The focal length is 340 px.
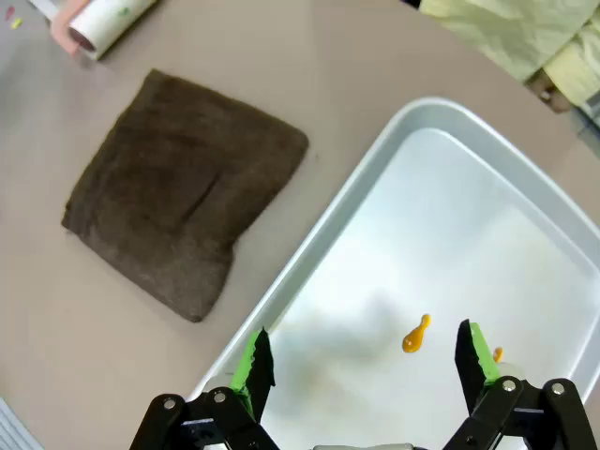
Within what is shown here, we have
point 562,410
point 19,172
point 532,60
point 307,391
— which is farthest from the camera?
point 532,60

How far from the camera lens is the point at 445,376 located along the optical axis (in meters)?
0.23

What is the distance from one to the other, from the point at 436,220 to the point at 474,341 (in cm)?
16.1

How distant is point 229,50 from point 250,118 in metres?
0.09

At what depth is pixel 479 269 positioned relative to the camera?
0.24 m

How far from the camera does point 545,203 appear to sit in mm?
244

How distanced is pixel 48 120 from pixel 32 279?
6.45 inches

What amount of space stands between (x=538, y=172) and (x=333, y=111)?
7.26 inches

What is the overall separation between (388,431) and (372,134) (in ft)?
0.77

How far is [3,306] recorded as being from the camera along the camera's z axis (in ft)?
0.81

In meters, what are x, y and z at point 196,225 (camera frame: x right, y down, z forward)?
(-0.072, -0.007, 0.243)

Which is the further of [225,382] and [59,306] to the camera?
[59,306]

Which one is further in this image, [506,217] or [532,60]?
[532,60]

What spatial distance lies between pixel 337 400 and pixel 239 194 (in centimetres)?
16.8

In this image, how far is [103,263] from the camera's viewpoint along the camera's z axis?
0.25 m

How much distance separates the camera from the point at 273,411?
0.754ft

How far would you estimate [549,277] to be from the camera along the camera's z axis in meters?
0.24

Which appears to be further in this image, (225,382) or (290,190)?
(290,190)

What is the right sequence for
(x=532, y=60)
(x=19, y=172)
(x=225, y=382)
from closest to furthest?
1. (x=225, y=382)
2. (x=19, y=172)
3. (x=532, y=60)

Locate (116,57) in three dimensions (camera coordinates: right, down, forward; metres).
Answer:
(-0.183, -0.183, 0.285)

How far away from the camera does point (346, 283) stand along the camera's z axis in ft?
0.80

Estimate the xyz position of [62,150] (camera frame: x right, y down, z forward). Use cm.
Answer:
(-22.4, -8.2, 26.9)

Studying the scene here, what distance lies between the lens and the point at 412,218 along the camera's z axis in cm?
25.0
